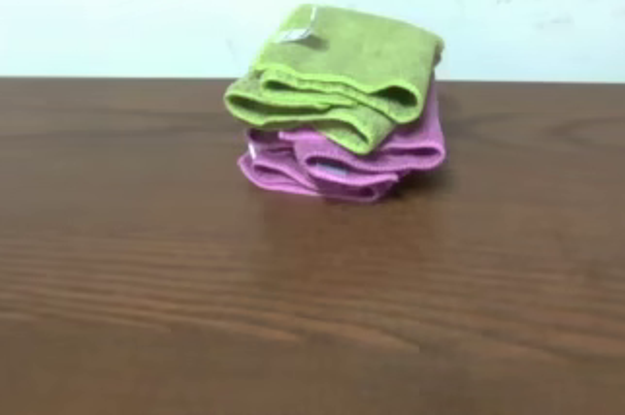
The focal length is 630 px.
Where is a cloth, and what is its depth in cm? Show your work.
Location: (342, 80)
Edge pixels: (259, 56), (423, 99)
Size in the image = √((423 - 259)² + (99 - 56)²) = 170 px
True size ≈ 11.1 cm
Distance = focal length · true size / size in the image = 630 · 11.1 / 170 = 41.1 cm
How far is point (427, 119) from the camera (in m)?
0.42
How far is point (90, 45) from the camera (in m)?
0.68
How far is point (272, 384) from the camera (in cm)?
31.5
